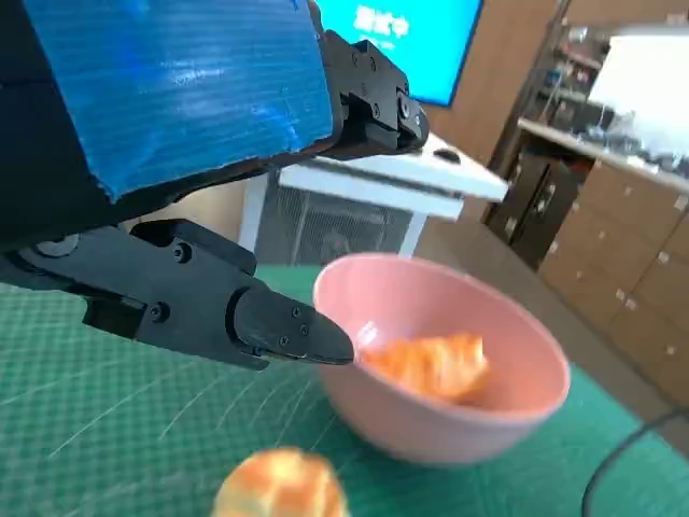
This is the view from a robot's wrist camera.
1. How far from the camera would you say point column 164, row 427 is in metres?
0.28
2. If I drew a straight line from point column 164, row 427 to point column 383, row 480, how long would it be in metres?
0.15
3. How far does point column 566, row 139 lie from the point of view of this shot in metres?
2.69
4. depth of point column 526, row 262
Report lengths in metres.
2.73
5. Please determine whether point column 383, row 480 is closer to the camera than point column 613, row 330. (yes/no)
Yes.
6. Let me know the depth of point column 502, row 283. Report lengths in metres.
2.31
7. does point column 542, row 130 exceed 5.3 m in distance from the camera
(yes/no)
No.
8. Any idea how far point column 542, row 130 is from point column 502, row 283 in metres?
1.29
